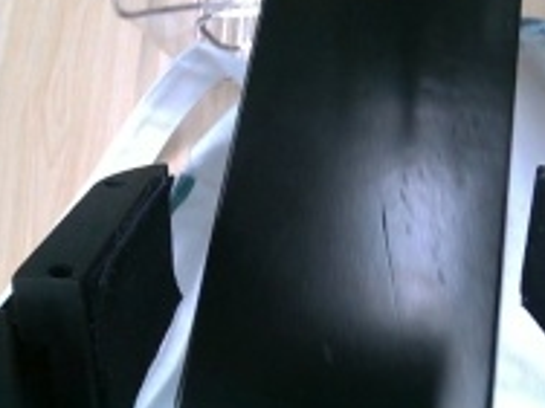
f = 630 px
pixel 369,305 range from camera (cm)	10.1
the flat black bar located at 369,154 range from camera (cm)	11.0
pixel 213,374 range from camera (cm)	10.2
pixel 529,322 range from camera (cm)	24.0
